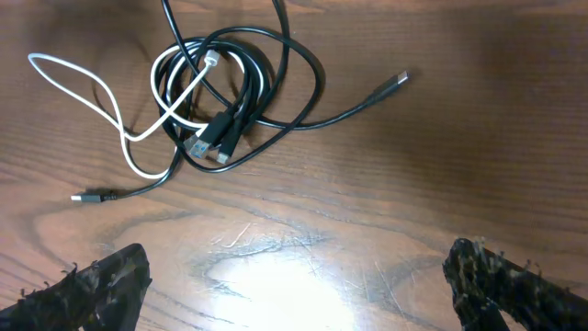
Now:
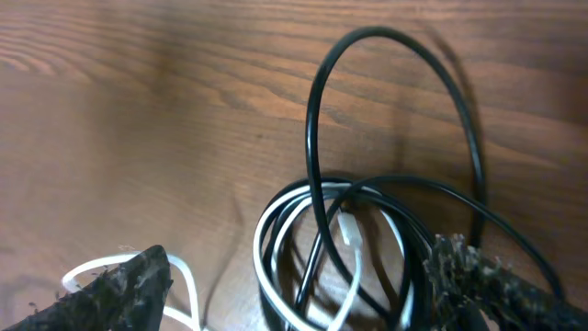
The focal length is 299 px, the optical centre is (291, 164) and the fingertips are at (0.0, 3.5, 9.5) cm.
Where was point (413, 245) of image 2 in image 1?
[248, 66]
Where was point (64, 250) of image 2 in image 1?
out of view
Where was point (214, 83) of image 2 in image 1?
out of view
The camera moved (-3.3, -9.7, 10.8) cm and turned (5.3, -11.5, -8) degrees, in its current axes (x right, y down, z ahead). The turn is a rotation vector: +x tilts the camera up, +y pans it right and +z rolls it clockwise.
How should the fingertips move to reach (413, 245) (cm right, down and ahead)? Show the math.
Match in image 1: (248, 66)
Lens distortion: small
With the camera's turn undone = (248, 66) rotated by (-5.3, 11.5, 8) degrees = (320, 95)
Disparity in y = 95 - 245 = -150 px
Pixels from centre = 95 - 164 = -69 px
Depth = (focal length * move down - pixels from centre * move ahead) / disparity = (299 * (-9.7) - (-69) * 10.8) / (-150) = (-2900.3 - (-745.2)) / (-150) = -2155.1 / (-150) = 14.4 cm
Right of the camera = (x - centre x) * depth / focal length = (413 - 291) * 14.4 / 299 = 5.9 cm
Down from the camera = (y - centre y) * depth / focal length = (245 - 164) * 14.4 / 299 = 3.9 cm
Offset = (right, down, depth) - fingertips = (5.9, 3.9, 14.4) - (0.0, 3.5, 9.5) = (5.9, 0.4, 4.9) cm
Between the fingers? no
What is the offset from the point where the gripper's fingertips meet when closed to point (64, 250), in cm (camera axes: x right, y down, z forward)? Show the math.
Match in image 1: out of view, so can't triangulate
Depth by eye: about 25.5 cm
Right of the camera: about -19.6 cm
Down from the camera: about 7.5 cm
Offset = (right, down, depth) - fingertips = (-19.6, 7.5, 25.5) - (0.0, 3.5, 9.5) = (-19.6, 4.0, 16.0) cm
Between the fingers? no
